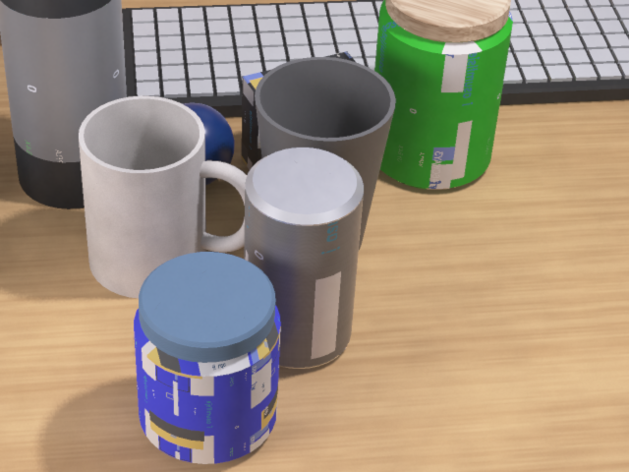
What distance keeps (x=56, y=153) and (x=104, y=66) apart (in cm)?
7.0

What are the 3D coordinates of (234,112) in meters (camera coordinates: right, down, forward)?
(-0.058, -0.089, 1.031)

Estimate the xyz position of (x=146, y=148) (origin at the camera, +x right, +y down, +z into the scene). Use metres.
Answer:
(-0.106, -0.055, 0.905)

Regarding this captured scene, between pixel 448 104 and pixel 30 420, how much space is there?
33.2 cm

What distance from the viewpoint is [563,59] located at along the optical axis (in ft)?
3.538

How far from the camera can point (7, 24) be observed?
87.0 cm

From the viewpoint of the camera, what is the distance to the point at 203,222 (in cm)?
89.2

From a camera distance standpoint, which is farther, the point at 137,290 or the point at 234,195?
the point at 234,195

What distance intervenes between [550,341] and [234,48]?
35.0 centimetres

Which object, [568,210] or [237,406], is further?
[568,210]

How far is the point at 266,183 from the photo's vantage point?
0.792 m

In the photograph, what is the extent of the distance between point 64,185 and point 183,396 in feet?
0.779

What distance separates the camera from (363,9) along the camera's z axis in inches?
44.00

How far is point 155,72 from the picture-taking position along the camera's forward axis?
1044 mm

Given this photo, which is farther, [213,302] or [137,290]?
[137,290]

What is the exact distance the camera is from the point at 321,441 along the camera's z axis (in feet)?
2.672

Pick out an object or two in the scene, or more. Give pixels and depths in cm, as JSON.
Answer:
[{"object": "mug", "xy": [148, 201], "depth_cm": 84.1}, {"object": "jar", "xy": [207, 357], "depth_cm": 73.9}]

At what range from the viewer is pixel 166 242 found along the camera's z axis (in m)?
0.867
